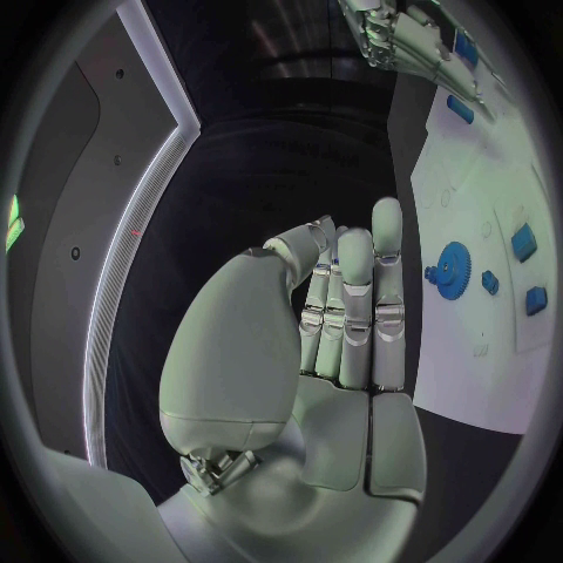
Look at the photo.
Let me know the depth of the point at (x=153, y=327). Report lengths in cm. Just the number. 78.3
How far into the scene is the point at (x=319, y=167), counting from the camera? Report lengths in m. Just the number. 0.769
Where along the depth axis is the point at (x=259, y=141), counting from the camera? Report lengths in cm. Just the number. 95.8
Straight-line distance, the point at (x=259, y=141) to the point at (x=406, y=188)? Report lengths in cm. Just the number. 101.7
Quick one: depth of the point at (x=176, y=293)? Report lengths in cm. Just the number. 79.5
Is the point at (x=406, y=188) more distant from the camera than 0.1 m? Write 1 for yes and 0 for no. 1
